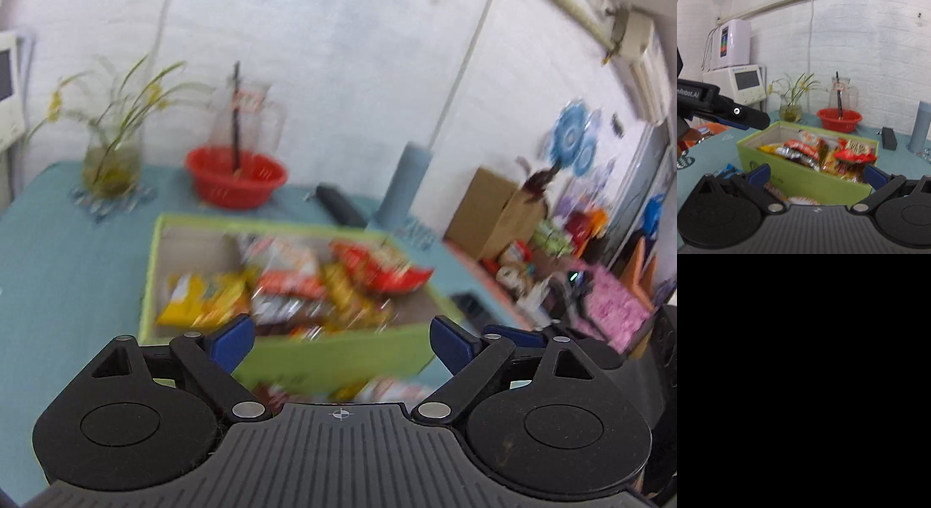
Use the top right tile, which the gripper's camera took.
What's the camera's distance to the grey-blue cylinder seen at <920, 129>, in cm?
37.9 cm, roughly.

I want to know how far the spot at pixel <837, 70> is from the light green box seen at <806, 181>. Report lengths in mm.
Somewhere around 549 mm.

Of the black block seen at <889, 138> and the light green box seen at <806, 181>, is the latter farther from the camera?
No.

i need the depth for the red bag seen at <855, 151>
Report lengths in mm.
About 246 mm from the camera.

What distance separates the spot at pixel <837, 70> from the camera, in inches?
That's 24.6 in.

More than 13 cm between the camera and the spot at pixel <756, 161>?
Yes.

